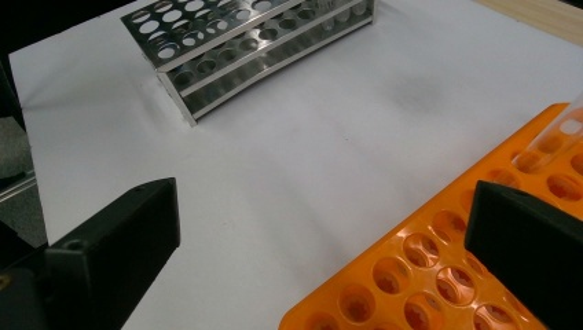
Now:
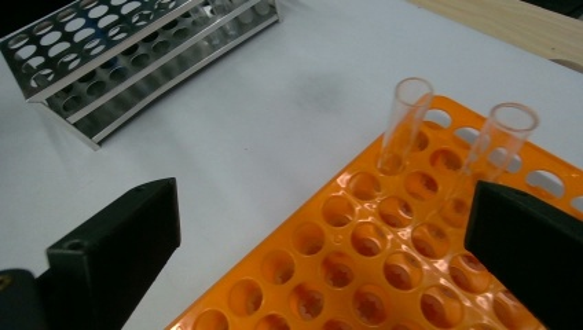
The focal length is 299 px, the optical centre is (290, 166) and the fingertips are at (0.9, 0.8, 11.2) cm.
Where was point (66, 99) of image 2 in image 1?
[178, 74]
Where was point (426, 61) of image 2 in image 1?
[529, 73]
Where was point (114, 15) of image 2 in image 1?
[230, 0]
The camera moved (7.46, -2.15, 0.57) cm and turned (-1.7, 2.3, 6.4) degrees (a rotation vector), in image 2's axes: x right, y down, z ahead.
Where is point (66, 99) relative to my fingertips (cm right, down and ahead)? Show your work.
Match in image 1: (178, 74)
Lens distortion: small
With the camera's turn undone = (178, 74) rotated by (1.7, -2.3, -6.4) degrees = (153, 77)
Parallax in x = 153 − 66 = 87 px
Pixels from centre = 153 − 290 = -137 px
Depth = (focal length × move right − pixels from centre × move ahead) ÷ parallax = (299 × 7.46 − (-137) × 0.57) ÷ 87 = (2230.54 − (-78.09)) ÷ 87 = 2308.63 ÷ 87 = 26.5 cm
Right of the camera ≈ -20.0 cm
Down from the camera ≈ -6.0 cm
From the fingertips = (right, down, depth) − fingertips = (-20.0, -6.0, 26.5) − (0.9, 0.8, 11.2) = (-20.9, -6.8, 15.3) cm
Between the fingers? no
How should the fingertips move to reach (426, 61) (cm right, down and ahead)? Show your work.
Match in image 1: (529, 73)
Lens distortion: small
With the camera's turn undone = (529, 73) rotated by (1.7, -2.3, -6.4) degrees = (500, 41)
Parallax in x = 500 − 426 = 74 px
Pixels from centre = 500 − 290 = 210 px
Depth = (focal length × move right − pixels from centre × move ahead) ÷ parallax = (299 × 7.46 − 210 × 0.57) ÷ 74 = (2230.54 − 119.7) ÷ 74 = 2110.84 ÷ 74 = 28.5 cm
Right of the camera ≈ 13.1 cm
Down from the camera ≈ -10.1 cm
From the fingertips = (right, down, depth) − fingertips = (13.1, -10.1, 28.5) − (0.9, 0.8, 11.2) = (12.2, -10.9, 17.3) cm
Between the fingers? no
